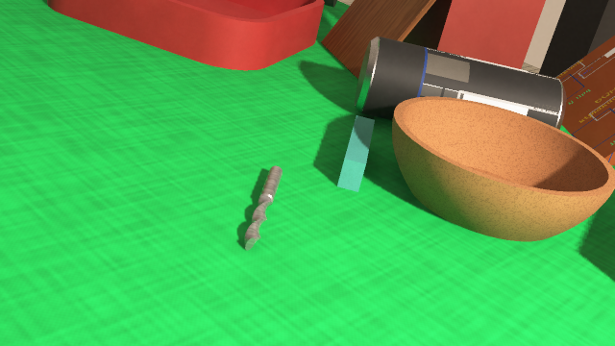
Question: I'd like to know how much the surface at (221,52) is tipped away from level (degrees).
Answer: around 90°

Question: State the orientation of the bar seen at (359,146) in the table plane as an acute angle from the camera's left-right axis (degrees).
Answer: around 81°

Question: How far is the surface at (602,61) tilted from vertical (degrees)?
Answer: around 38°

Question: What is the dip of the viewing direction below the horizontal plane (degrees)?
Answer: around 25°

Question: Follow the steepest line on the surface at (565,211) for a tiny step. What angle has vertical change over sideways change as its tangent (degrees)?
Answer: around 75°

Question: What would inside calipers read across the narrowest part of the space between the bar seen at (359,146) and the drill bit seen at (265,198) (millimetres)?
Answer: around 31 mm

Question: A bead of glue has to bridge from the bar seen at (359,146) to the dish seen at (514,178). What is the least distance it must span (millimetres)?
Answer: around 13 mm

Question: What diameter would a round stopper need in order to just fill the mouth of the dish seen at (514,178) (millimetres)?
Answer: around 114 mm

